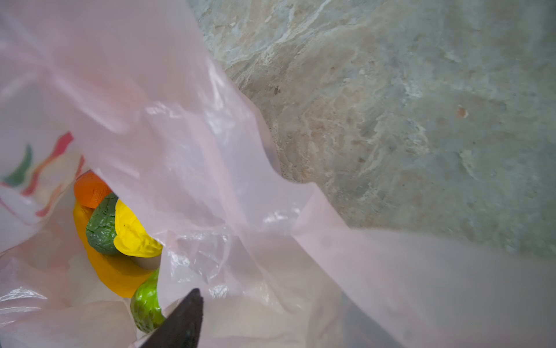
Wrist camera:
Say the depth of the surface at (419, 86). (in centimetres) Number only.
18.3
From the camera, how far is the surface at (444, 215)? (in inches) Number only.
6.3
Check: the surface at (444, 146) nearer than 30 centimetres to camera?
yes
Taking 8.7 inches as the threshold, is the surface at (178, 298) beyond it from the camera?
no
